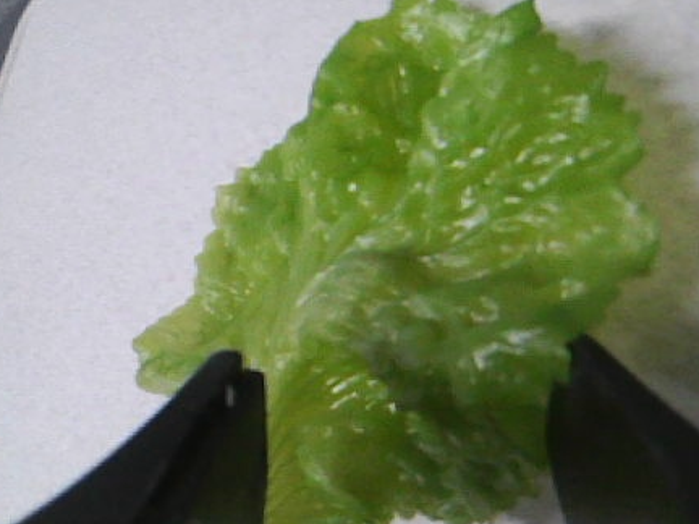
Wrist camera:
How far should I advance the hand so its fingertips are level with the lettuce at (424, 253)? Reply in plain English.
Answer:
About 3.1 cm, forward only.
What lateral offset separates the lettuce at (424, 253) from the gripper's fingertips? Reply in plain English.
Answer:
Close to 0.4 cm right.
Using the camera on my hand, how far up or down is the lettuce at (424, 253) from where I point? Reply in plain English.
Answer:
The lettuce at (424, 253) is 0.9 cm up.
